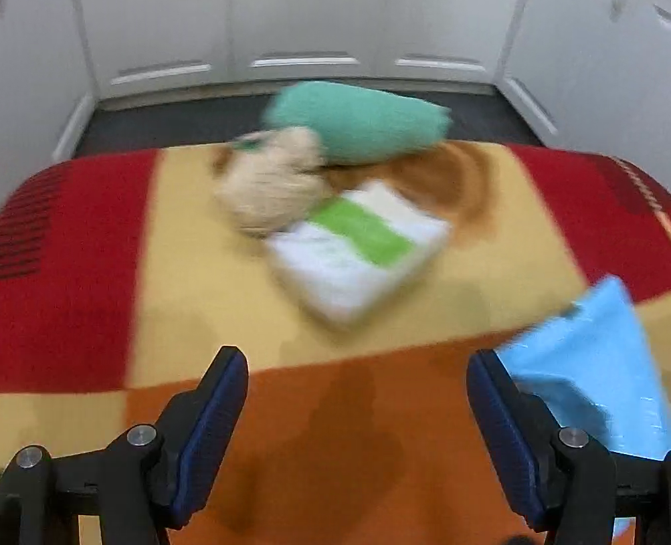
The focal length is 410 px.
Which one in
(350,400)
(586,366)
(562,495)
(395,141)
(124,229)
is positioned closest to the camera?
(562,495)

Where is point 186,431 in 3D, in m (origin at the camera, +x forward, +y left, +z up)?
(0.081, 0.032, -0.034)

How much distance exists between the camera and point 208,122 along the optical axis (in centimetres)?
111.6

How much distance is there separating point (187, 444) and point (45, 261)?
193mm

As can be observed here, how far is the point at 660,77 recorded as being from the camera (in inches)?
24.78

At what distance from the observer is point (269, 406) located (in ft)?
0.56

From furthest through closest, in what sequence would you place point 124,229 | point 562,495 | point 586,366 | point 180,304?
point 124,229 → point 180,304 → point 586,366 → point 562,495

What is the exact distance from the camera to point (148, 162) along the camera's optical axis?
25.4 cm

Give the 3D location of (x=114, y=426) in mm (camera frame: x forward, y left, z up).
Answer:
(156, 99, -69)

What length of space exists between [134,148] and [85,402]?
1.06 metres

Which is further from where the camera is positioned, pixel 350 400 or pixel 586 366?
pixel 350 400

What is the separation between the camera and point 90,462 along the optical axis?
71 mm

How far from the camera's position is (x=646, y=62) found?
65.5 centimetres

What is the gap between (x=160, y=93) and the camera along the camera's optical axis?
1.14 meters

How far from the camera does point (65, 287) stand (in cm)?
19.3

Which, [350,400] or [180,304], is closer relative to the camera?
[350,400]

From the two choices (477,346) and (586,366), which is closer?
(586,366)

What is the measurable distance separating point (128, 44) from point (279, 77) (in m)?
0.49

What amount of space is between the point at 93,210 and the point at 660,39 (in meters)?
1.06

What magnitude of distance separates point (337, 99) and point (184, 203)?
0.361 ft

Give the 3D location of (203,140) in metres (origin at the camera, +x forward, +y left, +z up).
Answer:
(1.068, 0.372, 0.365)

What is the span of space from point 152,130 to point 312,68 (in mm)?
522

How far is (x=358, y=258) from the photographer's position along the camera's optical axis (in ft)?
0.63
